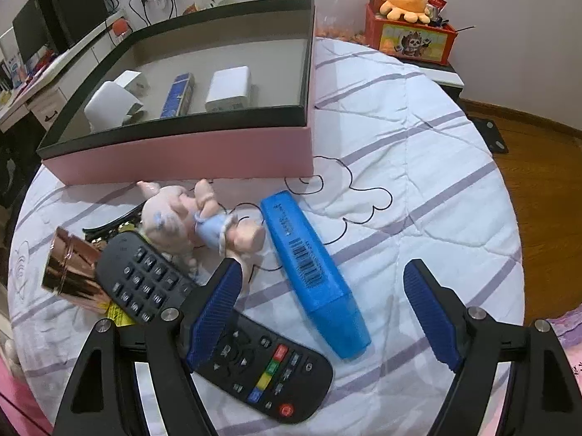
After turning this image a quarter turn clockwise, is the pig plush at x=181, y=219 below or above the orange plush at x=407, y=2?
[A] above
[B] below
A
To drag the pig plush at x=181, y=219 away from the orange plush at x=407, y=2, should I pull it leftward in the picture?
[A] yes
[B] no
A
If y increases upward from the bottom of the image, is the y of the orange plush at x=407, y=2 minus the y of the pig plush at x=181, y=219 negative or positive?
[A] positive
[B] negative
A
Starting at the camera, which would the arm touch after the longer straight move, the pig plush at x=181, y=219 or the orange plush at x=407, y=2?
[A] the orange plush
[B] the pig plush
A
Scanning this photo from top to bottom, which do you reach first, the pig plush at x=181, y=219 or the orange plush at x=407, y=2?
[A] the pig plush
[B] the orange plush
B
